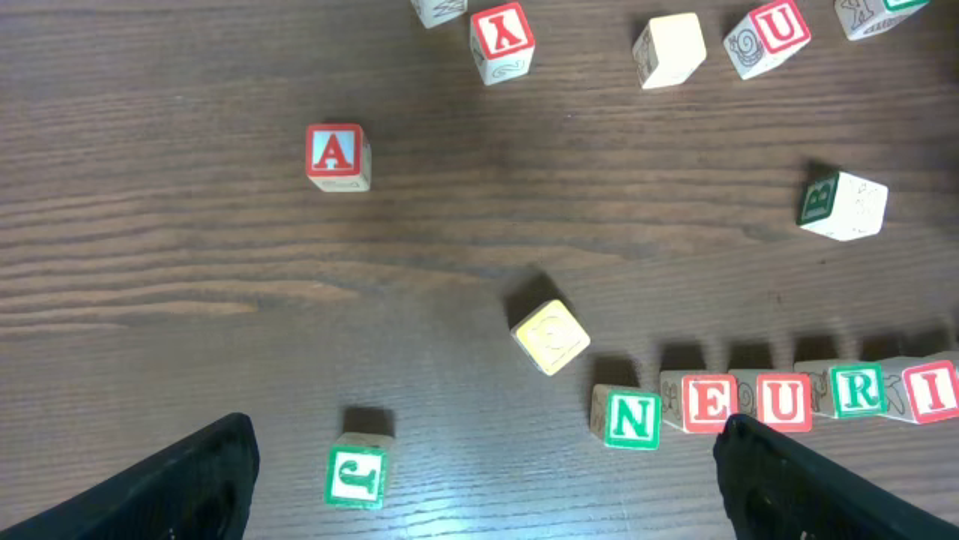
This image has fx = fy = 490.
The gap from the gripper tips to the yellow cube at (550, 336) is around 169mm.
Centering the tool tip on the green block at (857, 384) calls for a sideways translation of 202mm to the right.
Right now, the green cube at (624, 414) is 184mm from the gripper tips.
Looking down the gripper's axis, the fingertips are behind the green block at (857, 384) by 135mm.
